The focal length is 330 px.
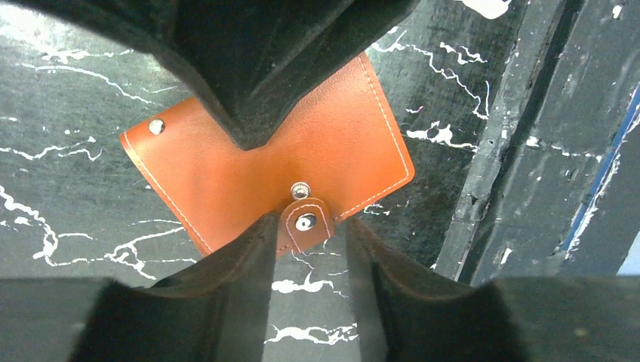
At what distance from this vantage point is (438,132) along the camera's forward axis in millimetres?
170

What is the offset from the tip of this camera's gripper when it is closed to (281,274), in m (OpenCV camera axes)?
(-0.016, 0.031, 0.028)

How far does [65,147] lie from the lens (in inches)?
5.31

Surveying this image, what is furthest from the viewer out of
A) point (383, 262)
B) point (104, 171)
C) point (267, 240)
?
point (104, 171)

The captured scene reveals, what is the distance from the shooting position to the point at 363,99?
0.136 metres

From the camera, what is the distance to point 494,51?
0.163 meters

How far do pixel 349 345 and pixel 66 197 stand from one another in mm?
174

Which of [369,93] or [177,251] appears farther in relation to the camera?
[177,251]

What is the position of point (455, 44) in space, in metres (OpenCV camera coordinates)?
(0.069, -0.068, 0.157)

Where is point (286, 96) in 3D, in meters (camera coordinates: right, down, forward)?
(-0.009, -0.027, 0.102)

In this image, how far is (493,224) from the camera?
0.206m

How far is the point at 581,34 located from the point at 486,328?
0.693ft

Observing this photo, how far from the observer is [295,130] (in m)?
0.135

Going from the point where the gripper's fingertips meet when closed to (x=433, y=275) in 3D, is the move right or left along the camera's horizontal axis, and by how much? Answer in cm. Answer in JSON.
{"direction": "right", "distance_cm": 3.2}

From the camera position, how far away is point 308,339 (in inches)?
7.72

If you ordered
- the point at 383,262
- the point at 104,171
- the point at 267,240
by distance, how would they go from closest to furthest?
the point at 383,262 → the point at 267,240 → the point at 104,171

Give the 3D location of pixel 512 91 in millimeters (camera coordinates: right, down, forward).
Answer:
(108, -50, 176)

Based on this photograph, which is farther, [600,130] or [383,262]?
[600,130]

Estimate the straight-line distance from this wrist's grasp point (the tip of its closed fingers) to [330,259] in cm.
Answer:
4.1

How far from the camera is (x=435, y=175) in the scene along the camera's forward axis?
0.178 meters

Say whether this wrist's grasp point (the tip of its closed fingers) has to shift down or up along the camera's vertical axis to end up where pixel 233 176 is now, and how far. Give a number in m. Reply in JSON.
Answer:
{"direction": "up", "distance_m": 0.021}

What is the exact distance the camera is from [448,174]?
0.591ft

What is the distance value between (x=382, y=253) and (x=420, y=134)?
93 millimetres

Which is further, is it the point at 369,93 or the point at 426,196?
the point at 426,196

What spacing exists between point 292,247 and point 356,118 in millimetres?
64

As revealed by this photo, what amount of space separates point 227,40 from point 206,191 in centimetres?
8.2

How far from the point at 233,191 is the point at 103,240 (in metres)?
0.069
